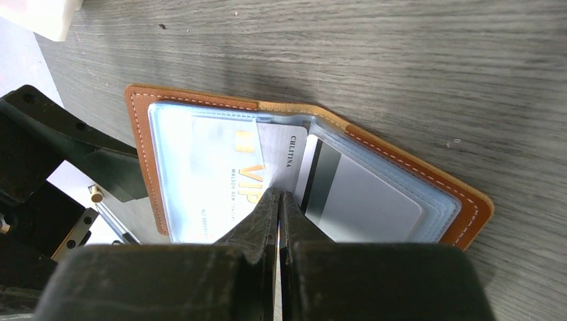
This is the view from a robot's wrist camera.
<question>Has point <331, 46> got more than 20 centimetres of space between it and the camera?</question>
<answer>No</answer>
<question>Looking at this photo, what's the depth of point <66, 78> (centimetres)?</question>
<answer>43.1 centimetres</answer>
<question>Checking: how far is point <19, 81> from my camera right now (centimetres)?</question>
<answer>52.4 centimetres</answer>
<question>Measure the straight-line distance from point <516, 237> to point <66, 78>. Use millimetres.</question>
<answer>548 millimetres</answer>
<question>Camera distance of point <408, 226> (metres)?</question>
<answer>0.104 metres</answer>
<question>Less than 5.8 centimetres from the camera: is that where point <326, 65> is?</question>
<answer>No</answer>
